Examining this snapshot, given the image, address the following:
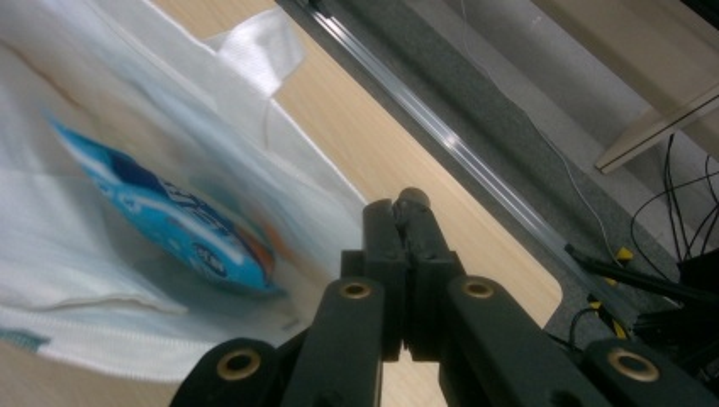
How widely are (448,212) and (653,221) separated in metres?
1.512

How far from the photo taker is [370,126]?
0.587 m

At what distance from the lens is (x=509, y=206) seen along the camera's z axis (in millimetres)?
1411

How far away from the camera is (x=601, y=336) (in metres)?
1.271

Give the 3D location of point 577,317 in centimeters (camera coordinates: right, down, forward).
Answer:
(76.3, 40.1, 127.8)

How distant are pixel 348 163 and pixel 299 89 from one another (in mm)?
150

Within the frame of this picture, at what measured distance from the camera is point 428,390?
44.3 cm

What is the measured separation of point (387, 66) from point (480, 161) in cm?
56.4

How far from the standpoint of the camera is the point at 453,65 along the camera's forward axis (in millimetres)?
1677

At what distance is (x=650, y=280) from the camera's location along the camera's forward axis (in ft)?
4.065

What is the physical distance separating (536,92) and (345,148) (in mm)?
1523

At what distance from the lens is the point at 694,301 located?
1.155 m

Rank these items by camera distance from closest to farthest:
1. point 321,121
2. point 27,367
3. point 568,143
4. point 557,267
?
point 27,367, point 321,121, point 557,267, point 568,143

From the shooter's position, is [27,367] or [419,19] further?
[419,19]

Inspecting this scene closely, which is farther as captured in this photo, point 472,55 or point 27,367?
point 472,55

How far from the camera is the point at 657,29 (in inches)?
49.92

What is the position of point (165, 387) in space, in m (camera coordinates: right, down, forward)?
(-0.203, 0.193, 0.383)
